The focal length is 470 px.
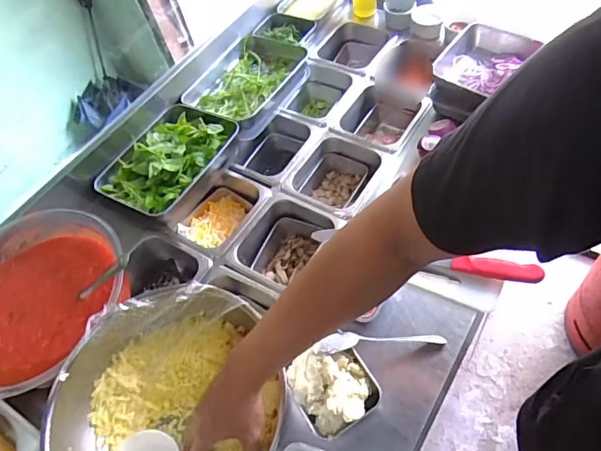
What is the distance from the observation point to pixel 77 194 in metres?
1.03

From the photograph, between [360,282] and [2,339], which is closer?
[360,282]

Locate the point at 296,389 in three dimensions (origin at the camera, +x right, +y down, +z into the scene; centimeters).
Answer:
(-0.3, 22.3, 64.9)

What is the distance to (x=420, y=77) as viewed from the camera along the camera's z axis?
107.8 centimetres

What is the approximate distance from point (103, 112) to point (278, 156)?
1371 mm

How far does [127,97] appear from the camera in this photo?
2.14 meters

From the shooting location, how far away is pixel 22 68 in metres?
1.81

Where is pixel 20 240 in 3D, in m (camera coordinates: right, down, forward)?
(-0.464, 0.025, 0.830)

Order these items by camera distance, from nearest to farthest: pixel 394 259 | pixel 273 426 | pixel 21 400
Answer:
pixel 394 259 < pixel 273 426 < pixel 21 400

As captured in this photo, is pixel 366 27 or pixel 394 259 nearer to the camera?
pixel 394 259

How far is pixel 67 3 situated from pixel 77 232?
4.212ft

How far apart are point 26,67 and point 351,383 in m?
1.77

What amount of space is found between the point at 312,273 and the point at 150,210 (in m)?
0.51

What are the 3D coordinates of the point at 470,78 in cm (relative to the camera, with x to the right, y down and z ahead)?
(33.5, -28.8, 90.5)

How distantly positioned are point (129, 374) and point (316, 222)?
15.81 inches

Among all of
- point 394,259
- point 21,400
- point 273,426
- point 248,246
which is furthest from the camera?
point 248,246

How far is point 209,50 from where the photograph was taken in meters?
1.10

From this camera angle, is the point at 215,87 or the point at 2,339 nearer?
the point at 2,339

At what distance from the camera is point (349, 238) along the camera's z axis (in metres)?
0.46

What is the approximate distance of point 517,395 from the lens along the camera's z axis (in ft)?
4.48

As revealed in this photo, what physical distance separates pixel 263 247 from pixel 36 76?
4.775 ft

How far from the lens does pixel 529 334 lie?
1.46 metres

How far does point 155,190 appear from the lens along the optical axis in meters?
0.92
